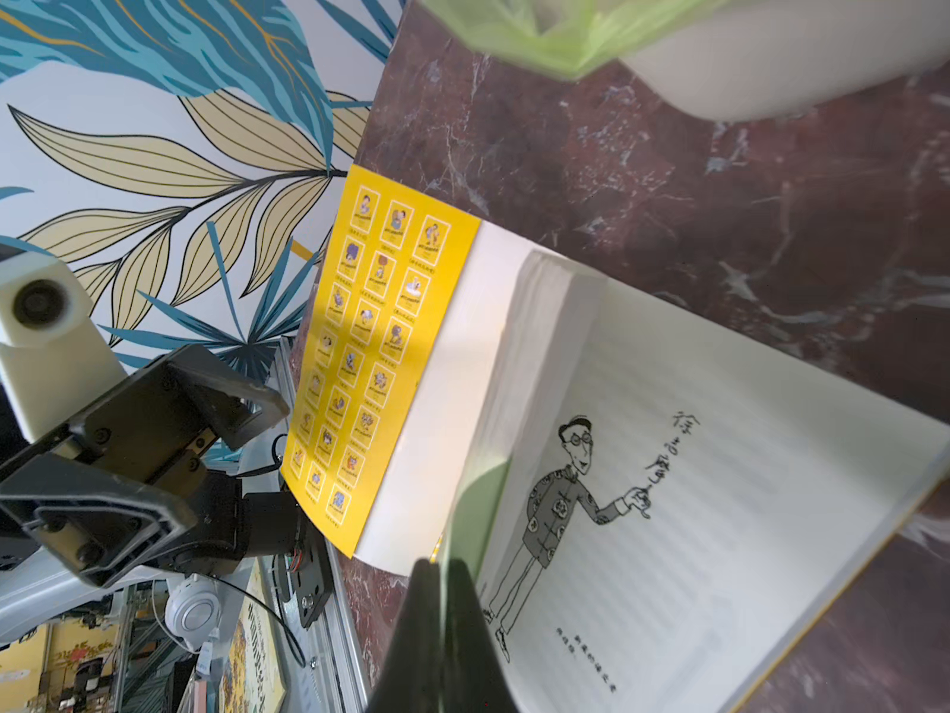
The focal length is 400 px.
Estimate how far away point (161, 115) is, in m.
0.469
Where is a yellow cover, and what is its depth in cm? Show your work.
Pixel: (401, 241)
Opposite edges: (298, 500), (417, 191)
Size in the image = √((417 - 298)² + (500 - 191)²) = 331 px
Real size ≈ 18.3 cm
Distance from the camera = focal length × real size / size in the image = 400 × 18.3 / 331 = 22.1 cm
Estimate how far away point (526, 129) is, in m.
0.267
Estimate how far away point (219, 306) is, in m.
0.616
